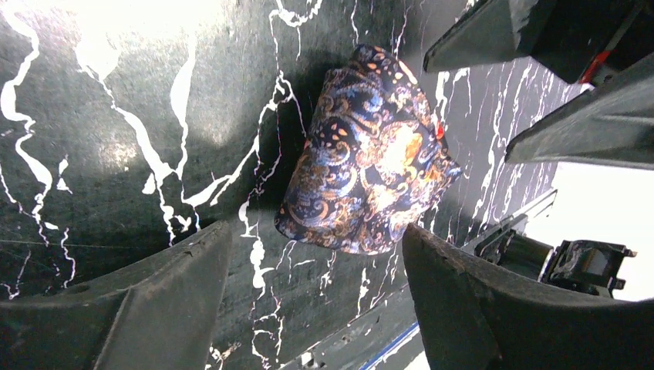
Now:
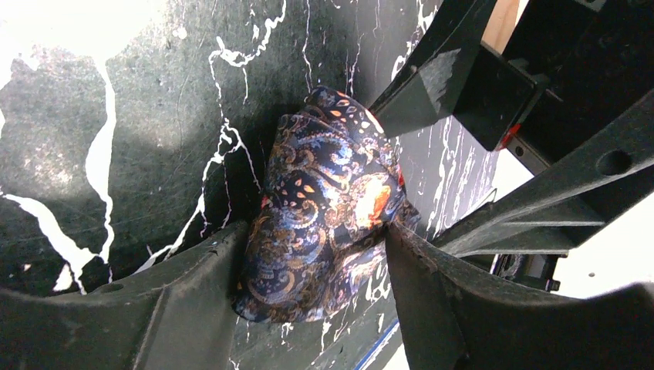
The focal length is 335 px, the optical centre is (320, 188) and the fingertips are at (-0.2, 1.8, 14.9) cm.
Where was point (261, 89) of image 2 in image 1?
[312, 48]
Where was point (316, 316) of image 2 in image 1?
[351, 248]
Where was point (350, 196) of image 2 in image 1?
[381, 140]
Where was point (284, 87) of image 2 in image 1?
[332, 49]
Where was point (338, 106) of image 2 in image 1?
[374, 60]
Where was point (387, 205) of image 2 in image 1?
[420, 153]
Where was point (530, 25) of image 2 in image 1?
out of view
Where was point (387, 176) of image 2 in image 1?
[418, 124]
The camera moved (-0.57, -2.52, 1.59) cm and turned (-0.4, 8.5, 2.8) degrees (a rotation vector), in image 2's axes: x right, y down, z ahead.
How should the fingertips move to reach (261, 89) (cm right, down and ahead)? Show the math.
In image 1: (312, 48)
Lens distortion: small
Without the rotation = (312, 48) rotated by (0.4, -8.5, -2.8) degrees = (255, 45)
Disparity in y = 45 − 89 = -44 px
Pixels from centre = 45 − 188 = -143 px
Depth = (focal length × move down − pixels from centre × move ahead) ÷ disparity = (335 × (-2.52) − (-143) × 1.59) ÷ (-44) = (-844.2 − (-227.37)) ÷ (-44) = -616.83 ÷ (-44) = 14.0 cm
Right of the camera = (x − centre x) × depth ÷ focal length = (261 − 320) × 14.0 ÷ 335 = -2.5 cm
Down from the camera = (y − centre y) × depth ÷ focal length = (89 − 188) × 14.0 ÷ 335 = -4.1 cm
From the fingertips = (right, down, depth) − fingertips = (-2.5, -4.1, 14.0) − (-0.2, 1.8, 14.9) = (-2.3, -5.9, -0.9) cm
Would closing now pinch that exact spot? no
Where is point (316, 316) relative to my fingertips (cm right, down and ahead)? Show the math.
In image 1: (351, 248)
Lens distortion: small
Without the rotation = (351, 248) rotated by (0.4, -8.5, -2.8) degrees = (304, 245)
Disparity in y = 245 − 316 = -71 px
Pixels from centre = 245 − 188 = 57 px
Depth = (focal length × move down − pixels from centre × move ahead) ÷ disparity = (335 × (-2.52) − 57 × 1.59) ÷ (-71) = (-844.2 − 90.63) ÷ (-71) = -934.83 ÷ (-71) = 13.2 cm
Right of the camera = (x − centre x) × depth ÷ focal length = (316 − 320) × 13.2 ÷ 335 = -0.2 cm
Down from the camera = (y − centre y) × depth ÷ focal length = (316 − 188) × 13.2 ÷ 335 = 5.0 cm
From the fingertips = (right, down, depth) − fingertips = (-0.2, 5.0, 13.2) − (-0.2, 1.8, 14.9) = (0.0, 3.2, -1.7) cm
Would closing now pinch that exact spot? maybe
